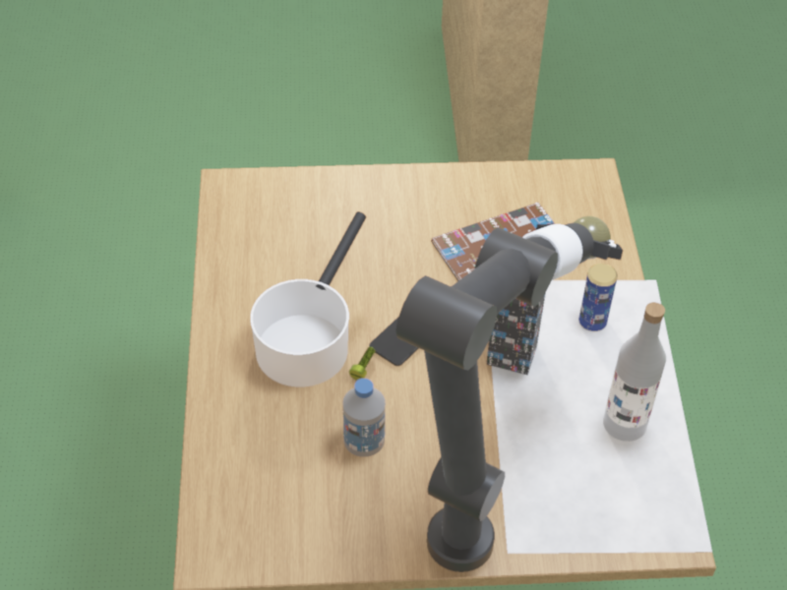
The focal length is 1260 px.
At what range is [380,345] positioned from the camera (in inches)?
88.85

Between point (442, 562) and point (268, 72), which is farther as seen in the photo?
point (268, 72)

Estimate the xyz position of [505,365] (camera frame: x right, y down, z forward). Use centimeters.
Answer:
(19.7, 12.4, 222.6)

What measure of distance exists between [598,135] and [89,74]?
164.4cm

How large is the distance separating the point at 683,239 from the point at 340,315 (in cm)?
167.0

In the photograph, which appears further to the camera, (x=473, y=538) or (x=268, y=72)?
(x=268, y=72)

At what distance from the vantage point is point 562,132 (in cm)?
391.9

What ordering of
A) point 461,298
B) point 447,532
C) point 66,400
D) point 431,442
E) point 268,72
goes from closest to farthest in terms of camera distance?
point 461,298, point 447,532, point 431,442, point 66,400, point 268,72

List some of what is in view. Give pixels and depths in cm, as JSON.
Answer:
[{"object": "bottle", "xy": [364, 419], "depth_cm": 203.0}, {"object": "pot", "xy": [304, 324], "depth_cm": 229.3}]

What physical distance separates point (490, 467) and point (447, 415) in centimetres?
28.1

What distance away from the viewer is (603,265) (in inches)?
87.45

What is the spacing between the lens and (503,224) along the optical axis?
8.061 feet

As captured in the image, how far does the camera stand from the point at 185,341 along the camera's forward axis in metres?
3.35

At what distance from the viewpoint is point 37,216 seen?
11.951ft

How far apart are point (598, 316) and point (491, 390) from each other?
241 millimetres

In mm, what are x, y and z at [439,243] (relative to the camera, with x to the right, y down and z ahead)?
(88, -99, 2421)

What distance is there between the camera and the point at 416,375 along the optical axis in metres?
2.23

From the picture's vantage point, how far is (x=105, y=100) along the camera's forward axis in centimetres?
398.4
